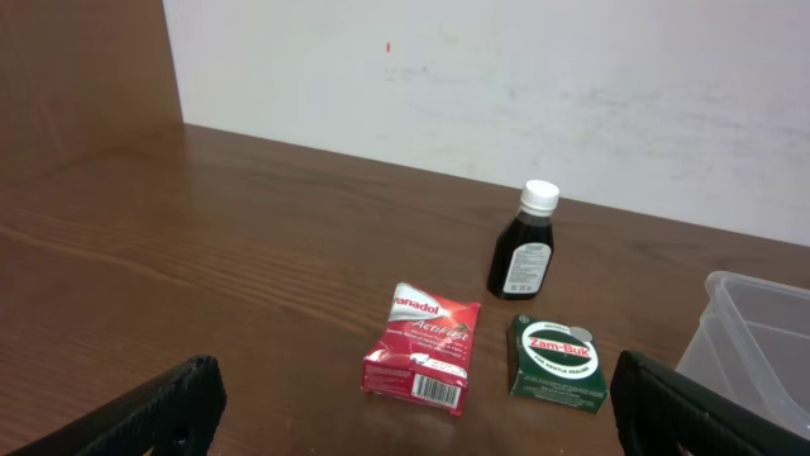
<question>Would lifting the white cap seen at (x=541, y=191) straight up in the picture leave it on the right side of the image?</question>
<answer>yes</answer>
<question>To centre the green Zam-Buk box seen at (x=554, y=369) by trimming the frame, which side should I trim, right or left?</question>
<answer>left</answer>
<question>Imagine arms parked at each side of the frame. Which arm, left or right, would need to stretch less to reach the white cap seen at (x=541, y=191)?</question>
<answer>right</answer>
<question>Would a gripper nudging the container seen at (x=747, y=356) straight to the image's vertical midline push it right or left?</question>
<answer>left</answer>
